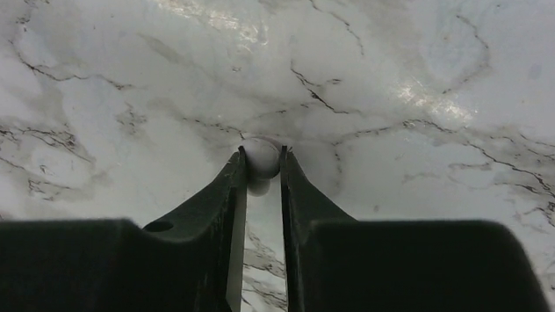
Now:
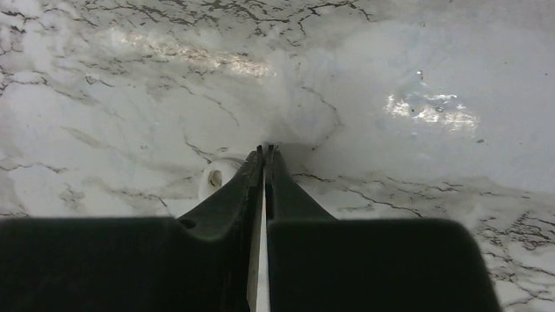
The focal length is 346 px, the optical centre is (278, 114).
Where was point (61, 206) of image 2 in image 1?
[115, 129]
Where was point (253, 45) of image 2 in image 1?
out of view
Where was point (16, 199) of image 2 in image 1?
[61, 117]
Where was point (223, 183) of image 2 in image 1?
[323, 121]
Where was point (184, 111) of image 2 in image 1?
[301, 29]
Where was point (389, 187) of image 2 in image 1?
[518, 146]
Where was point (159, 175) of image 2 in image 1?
[246, 104]
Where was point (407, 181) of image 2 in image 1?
[542, 141]
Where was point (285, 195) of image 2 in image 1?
on the gripper
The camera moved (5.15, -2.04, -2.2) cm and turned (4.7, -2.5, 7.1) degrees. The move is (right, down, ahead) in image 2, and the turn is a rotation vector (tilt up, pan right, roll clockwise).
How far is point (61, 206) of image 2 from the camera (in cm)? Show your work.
Match in image 1: (115, 129)
Lens distortion: small
Corrected for the turn = (115, 129) rotated by (-4.7, 2.5, -7.1) degrees = (136, 176)
Shift in x = 136 − 61 = 75 px
Pixels from centre = 136 − 278 = -142 px
Depth = (focal length × move right − pixels from centre × move ahead) ÷ shift = (346 × 5.15 − (-142) × (-2.2)) ÷ 75 = (1781.9 − 312.4) ÷ 75 = 1469.5 ÷ 75 = 19.6 cm
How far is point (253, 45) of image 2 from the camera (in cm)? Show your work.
Match in image 1: out of view, so can't triangulate
Depth by eye ≈ 13.4 cm
